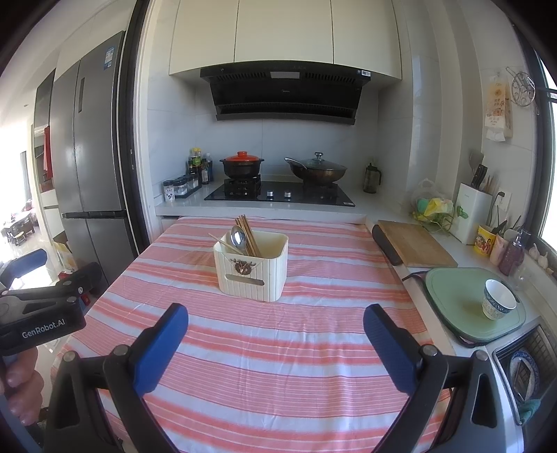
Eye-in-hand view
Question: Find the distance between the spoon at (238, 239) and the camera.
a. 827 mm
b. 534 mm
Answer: b

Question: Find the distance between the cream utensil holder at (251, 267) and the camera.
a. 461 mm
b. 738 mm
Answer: a

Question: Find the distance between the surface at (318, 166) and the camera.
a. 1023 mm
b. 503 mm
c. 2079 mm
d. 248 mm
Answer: a

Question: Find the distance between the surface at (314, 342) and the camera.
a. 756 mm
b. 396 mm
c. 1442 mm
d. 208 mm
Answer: b

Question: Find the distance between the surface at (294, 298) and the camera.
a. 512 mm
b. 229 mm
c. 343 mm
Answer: a

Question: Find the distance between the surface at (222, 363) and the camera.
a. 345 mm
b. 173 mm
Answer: a

